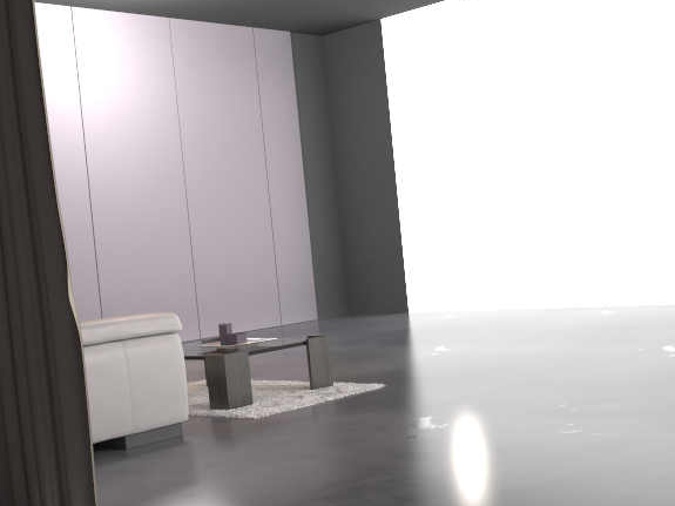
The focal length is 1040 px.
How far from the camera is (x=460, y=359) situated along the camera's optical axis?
6196mm

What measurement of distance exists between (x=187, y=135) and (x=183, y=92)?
406 millimetres

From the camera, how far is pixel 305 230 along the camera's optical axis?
10821mm

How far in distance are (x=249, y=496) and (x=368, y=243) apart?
7719mm

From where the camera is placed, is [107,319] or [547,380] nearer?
[107,319]

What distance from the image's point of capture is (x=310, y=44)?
11059 millimetres

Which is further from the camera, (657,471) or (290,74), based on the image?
(290,74)

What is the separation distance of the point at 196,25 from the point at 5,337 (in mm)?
8190

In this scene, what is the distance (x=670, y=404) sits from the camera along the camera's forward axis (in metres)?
4.03

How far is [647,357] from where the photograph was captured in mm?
5442

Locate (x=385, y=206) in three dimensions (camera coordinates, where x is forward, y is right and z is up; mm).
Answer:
(10711, 500, 484)

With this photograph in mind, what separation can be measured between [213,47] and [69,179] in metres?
2.06

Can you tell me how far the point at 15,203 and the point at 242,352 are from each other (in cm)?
310

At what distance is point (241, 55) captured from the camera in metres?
10.4

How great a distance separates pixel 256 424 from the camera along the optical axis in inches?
183

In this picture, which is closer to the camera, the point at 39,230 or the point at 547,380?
the point at 39,230

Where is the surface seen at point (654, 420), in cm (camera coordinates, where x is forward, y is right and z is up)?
(375, 117, -62)

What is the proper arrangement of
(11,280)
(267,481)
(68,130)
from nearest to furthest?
(11,280), (267,481), (68,130)

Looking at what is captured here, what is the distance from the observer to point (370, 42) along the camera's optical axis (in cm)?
1069

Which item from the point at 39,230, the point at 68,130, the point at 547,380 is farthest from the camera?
the point at 68,130

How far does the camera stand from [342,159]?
36.5 feet

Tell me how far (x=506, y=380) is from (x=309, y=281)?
580cm

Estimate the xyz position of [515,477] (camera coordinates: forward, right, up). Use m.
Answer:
(3.13, 0.54, -0.68)
